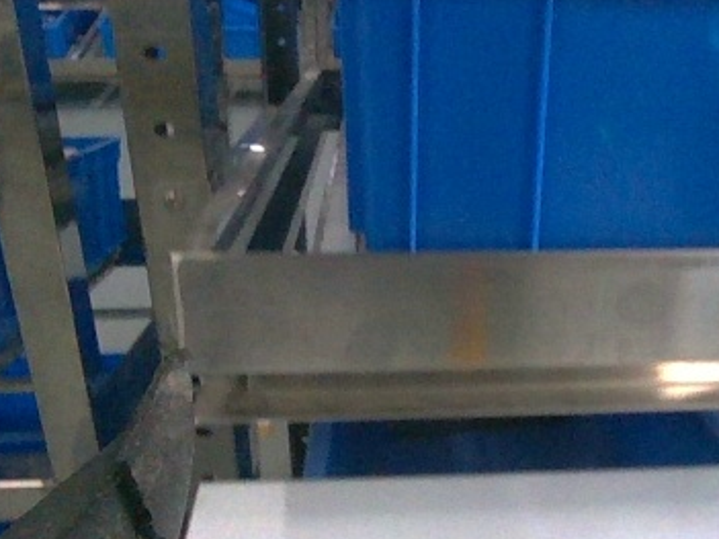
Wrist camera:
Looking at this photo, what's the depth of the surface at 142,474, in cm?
9 cm
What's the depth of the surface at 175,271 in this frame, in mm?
440 mm
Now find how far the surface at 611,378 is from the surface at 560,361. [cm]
4 cm
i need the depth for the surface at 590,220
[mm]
434 mm
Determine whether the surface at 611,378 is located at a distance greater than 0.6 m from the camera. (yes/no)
no
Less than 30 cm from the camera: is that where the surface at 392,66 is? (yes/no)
no
